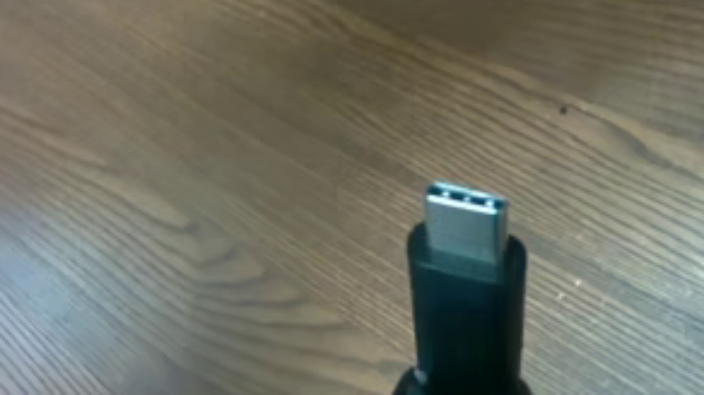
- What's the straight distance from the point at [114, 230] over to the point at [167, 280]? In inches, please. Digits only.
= 2.5
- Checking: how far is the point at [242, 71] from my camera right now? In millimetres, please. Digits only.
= 525
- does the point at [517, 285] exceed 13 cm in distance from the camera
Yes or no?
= No
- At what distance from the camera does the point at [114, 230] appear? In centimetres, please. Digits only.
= 56.5
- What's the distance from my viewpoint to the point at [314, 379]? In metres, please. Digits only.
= 0.457
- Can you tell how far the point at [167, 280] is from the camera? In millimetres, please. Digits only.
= 531
